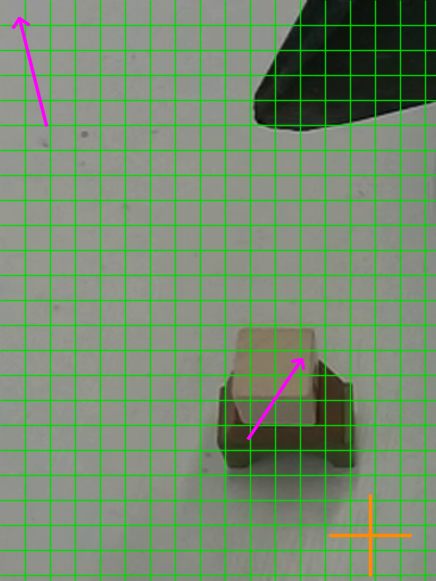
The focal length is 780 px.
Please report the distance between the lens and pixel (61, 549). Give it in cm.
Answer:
35.9
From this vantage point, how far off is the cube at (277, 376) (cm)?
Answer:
29.6
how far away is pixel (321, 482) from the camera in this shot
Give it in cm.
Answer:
35.4
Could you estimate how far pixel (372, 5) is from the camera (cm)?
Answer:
9.6
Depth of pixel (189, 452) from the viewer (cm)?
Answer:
37.3
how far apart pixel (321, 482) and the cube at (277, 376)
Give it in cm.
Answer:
8.4
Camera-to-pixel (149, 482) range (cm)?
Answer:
36.9
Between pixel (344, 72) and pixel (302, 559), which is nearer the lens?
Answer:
pixel (344, 72)
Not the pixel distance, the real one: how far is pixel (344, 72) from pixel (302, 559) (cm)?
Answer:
26.5
